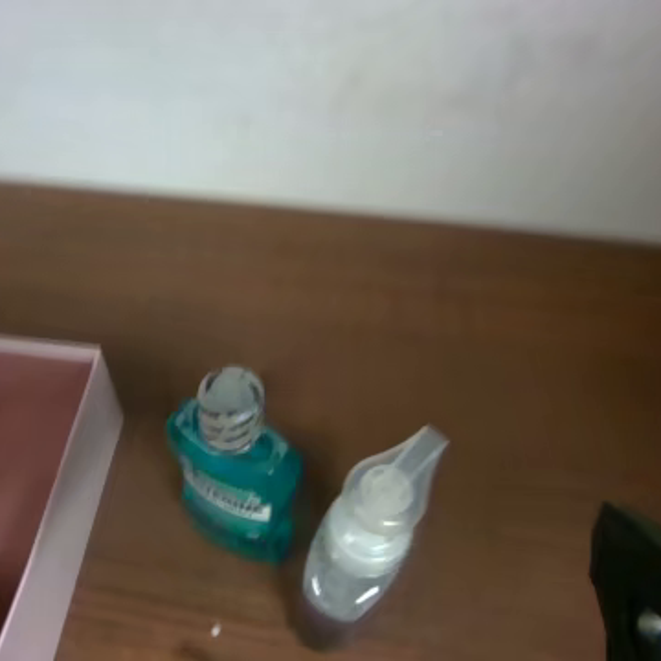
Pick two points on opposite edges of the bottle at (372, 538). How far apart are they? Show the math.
Physical size ≈ 3.9 cm
Edge pixels: (327, 515), (404, 554)
Size in pixels = √((404 − 327)² + (554 − 515)²) = 86 px
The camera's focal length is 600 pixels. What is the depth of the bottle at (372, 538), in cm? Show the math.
Distance from the camera = focal length × physical size / size in pixels = 600 × 3.9 / 86 = 27.2 cm
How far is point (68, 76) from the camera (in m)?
0.55
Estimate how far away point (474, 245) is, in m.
0.60
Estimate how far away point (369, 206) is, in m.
0.62
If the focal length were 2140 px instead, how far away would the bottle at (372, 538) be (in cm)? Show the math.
Distance from the camera = focal length × physical size / size in pixels = 2140 × 3.9 / 86 = 97.0 cm
